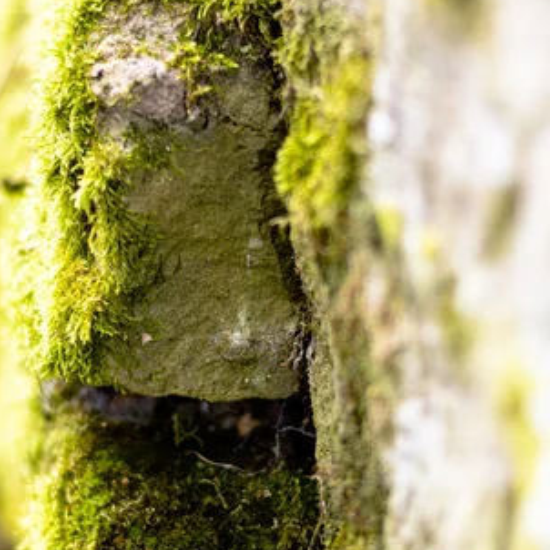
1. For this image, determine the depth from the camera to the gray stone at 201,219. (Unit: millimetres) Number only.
356
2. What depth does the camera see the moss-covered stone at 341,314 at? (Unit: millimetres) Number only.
321
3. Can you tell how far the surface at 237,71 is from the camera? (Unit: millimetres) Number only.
347
